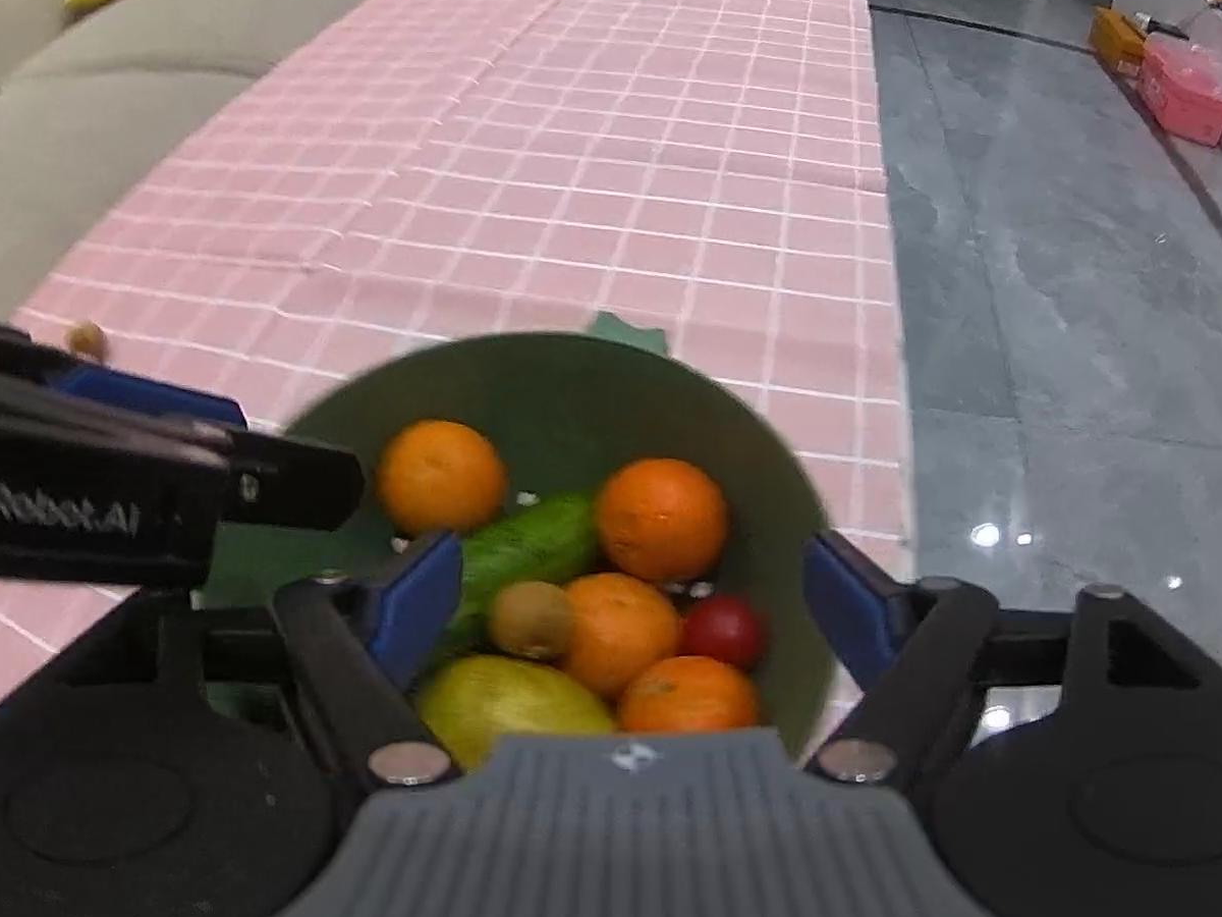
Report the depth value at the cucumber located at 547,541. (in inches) The camera is 10.1 in from the cucumber located at 547,541.
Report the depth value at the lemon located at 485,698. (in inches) The camera is 7.9 in from the lemon located at 485,698.
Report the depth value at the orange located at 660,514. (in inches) The camera is 9.8 in from the orange located at 660,514.
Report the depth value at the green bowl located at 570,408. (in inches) The camera is 11.1 in from the green bowl located at 570,408.
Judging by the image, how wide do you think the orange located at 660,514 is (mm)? Looks like 45 mm.
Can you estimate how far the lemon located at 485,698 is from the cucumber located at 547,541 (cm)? The distance is about 6.7 cm.
